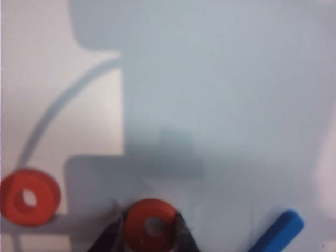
**Tell me if the blue bar at x=280, y=229 is beyond 6 cm from the camera. Answer in JSON.**
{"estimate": true}

**Tell me if the orange-red letter at x=151, y=224 is beyond 4 cm from the camera. Answer in JSON.**
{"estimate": true}

**Tell me if the spot at x=62, y=211 is beyond 20 cm from the camera. Answer in JSON.**
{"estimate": false}

**Tell me if the spot at x=154, y=94 is beyond 5 cm from the camera. Answer in JSON.**
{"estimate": true}

**Tell me if the spot at x=168, y=153 is beyond 20 cm from the camera. Answer in JSON.**
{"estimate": false}

